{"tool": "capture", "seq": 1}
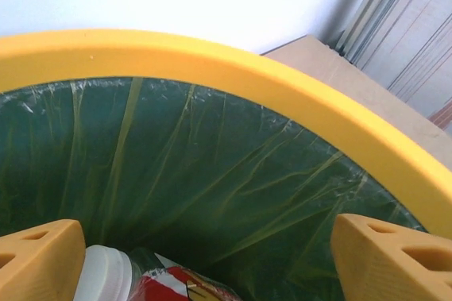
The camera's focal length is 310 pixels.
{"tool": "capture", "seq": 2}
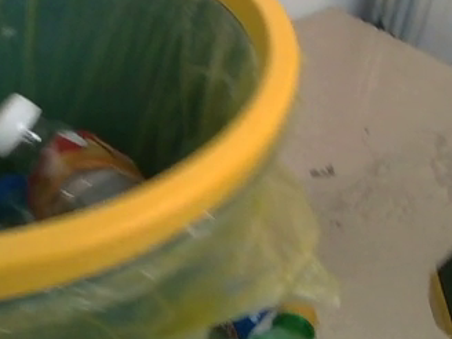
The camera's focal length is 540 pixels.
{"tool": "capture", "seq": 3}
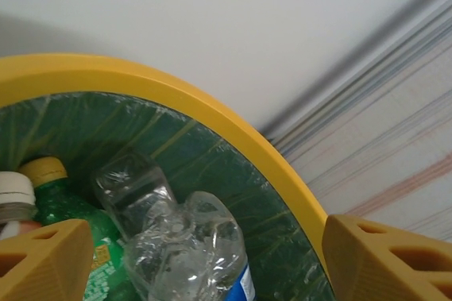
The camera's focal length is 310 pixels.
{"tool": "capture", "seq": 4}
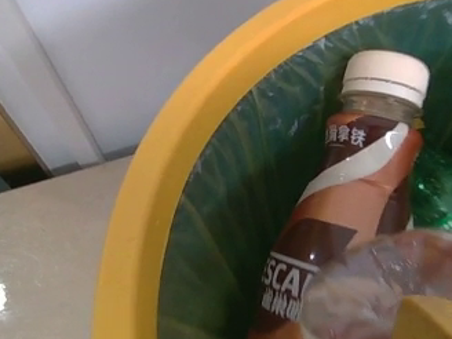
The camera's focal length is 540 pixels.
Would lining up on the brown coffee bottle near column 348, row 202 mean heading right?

Yes

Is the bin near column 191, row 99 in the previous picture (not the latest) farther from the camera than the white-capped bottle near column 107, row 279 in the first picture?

Yes

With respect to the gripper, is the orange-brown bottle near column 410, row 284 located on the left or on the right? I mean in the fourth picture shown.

Right

